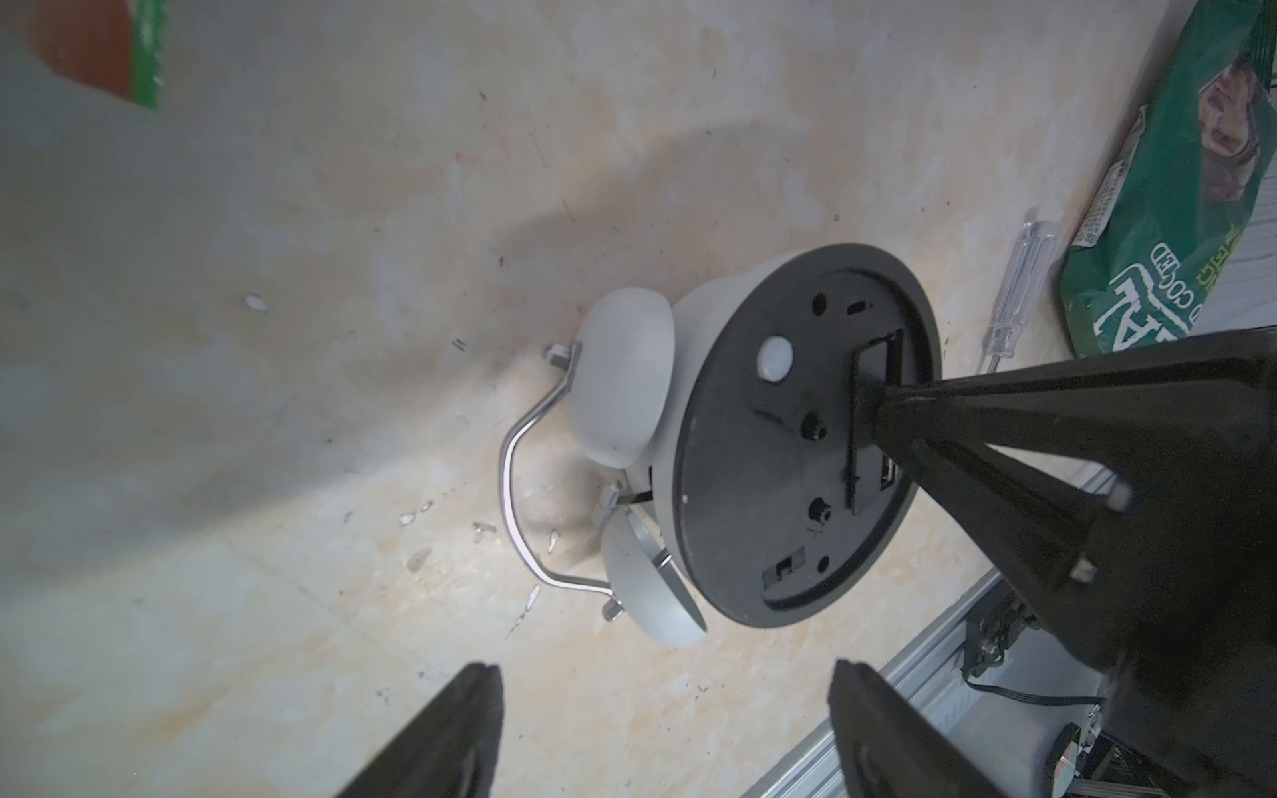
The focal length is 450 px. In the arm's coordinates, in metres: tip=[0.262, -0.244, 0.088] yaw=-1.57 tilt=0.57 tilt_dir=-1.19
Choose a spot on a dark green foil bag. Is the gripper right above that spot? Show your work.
Dark green foil bag: at (1175, 207)
Where the gripper would land: (545, 523)
Offset right in the picture ≈ 0.386 m
Offset up in the picture ≈ 0.120 m
Picture right, in the arm's axes = (cos(yaw), sin(yaw)) = (cos(-1.57), sin(-1.57)) = (0.001, -1.000)
Picture up, in the arm's axes = (-sin(yaw), cos(yaw)) = (1.000, 0.001)
Move = offset right × picture right + offset up × picture up = 0.386 × (0.001, -1.000) + 0.120 × (1.000, 0.001) = (0.120, -0.386) m
New position = tip + move = (0.262, -0.244) + (0.120, -0.386) = (0.382, -0.630) m
Distance to move = √(0.120² + (-0.386)²) = 0.404 m
Lined up (within 0.02 m)? 0.404 ≥ 0.02, so no
